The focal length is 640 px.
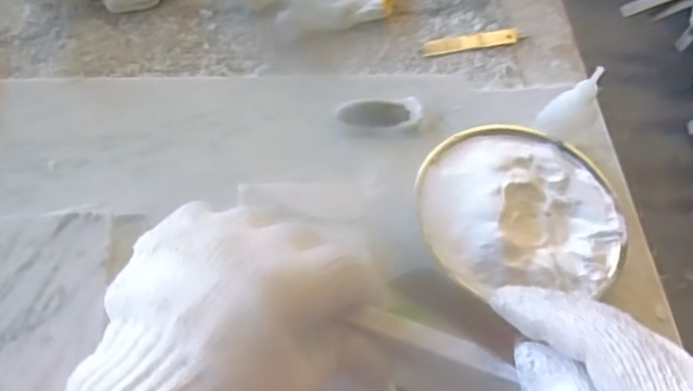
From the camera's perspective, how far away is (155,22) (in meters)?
0.58

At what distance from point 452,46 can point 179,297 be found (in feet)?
1.43

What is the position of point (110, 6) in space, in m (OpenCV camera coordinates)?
(-0.218, -0.174, 0.570)

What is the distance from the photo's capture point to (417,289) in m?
0.30

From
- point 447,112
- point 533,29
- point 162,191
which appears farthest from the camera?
point 533,29

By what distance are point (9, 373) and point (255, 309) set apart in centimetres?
21.6

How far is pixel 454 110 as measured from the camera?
0.56m

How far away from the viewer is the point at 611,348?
0.784 ft

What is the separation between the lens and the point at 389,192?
1.626 ft

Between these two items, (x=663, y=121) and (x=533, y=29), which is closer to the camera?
(x=533, y=29)

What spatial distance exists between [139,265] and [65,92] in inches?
13.17

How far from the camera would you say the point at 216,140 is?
0.51 meters

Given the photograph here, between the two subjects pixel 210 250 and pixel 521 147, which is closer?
pixel 210 250

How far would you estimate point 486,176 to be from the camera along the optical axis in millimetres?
473

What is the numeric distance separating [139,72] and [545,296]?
421mm

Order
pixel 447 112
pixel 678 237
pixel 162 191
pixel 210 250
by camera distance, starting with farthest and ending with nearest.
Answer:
pixel 678 237, pixel 447 112, pixel 162 191, pixel 210 250

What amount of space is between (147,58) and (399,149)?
24.0 centimetres

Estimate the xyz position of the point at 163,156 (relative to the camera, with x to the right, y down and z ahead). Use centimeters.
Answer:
(-14.6, -3.1, 50.0)

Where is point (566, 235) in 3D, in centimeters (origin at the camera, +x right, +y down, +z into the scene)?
(15.7, 2.8, 47.2)

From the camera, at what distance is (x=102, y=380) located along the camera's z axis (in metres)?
0.23

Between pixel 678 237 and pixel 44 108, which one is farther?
pixel 678 237

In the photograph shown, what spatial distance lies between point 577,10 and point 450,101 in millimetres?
1338

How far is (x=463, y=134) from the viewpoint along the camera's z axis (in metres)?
0.49
